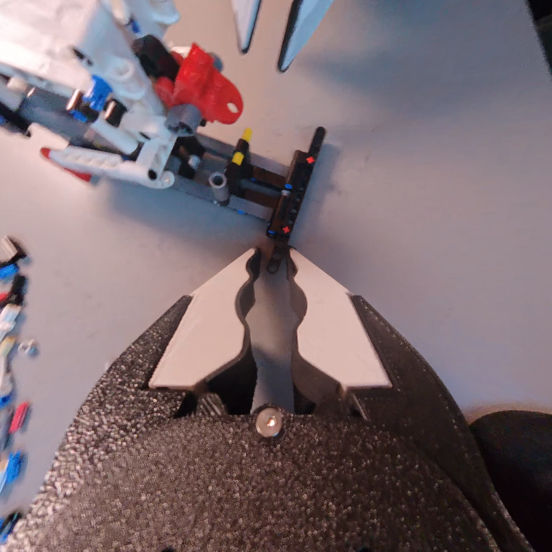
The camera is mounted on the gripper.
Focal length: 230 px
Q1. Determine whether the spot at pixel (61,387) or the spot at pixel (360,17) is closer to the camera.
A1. the spot at pixel (61,387)

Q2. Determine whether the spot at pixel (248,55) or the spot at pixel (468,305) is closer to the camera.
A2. the spot at pixel (468,305)

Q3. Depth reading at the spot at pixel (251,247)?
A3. 15.6cm

